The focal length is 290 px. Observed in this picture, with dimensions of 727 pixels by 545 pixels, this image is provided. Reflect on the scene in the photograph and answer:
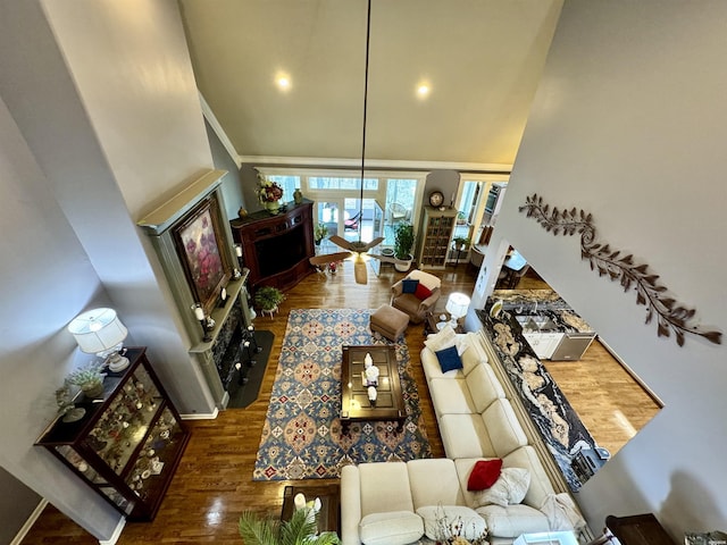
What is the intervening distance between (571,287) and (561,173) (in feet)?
4.14

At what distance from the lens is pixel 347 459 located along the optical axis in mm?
3766

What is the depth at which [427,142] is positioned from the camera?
5.96 meters

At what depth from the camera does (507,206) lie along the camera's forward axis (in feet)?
14.1

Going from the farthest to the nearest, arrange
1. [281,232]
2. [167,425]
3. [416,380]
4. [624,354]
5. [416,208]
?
[416,208] > [281,232] > [416,380] > [167,425] > [624,354]

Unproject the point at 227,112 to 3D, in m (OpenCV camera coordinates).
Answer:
(-2.37, -2.78, 5.10)

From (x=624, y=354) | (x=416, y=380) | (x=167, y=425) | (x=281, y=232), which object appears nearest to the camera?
(x=624, y=354)

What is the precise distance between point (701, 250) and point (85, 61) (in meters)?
4.39

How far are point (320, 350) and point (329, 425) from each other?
1397 millimetres

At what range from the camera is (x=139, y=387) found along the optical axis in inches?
120

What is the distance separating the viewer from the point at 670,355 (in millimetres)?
2172

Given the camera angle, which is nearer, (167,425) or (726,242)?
(726,242)

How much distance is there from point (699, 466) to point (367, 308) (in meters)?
4.89

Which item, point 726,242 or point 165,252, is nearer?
point 726,242

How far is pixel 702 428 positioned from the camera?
1.97 metres

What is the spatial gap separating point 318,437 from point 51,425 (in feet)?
8.85

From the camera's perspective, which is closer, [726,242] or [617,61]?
[726,242]

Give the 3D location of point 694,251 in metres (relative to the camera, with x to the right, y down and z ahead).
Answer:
(2.27, -0.14, 2.00)

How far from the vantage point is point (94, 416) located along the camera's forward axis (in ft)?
8.02

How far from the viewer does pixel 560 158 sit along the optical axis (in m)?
3.23

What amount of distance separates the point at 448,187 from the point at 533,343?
4.04 m

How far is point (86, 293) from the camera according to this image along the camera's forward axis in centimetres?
269

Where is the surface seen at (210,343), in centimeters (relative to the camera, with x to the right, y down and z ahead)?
(-183, 85, 351)
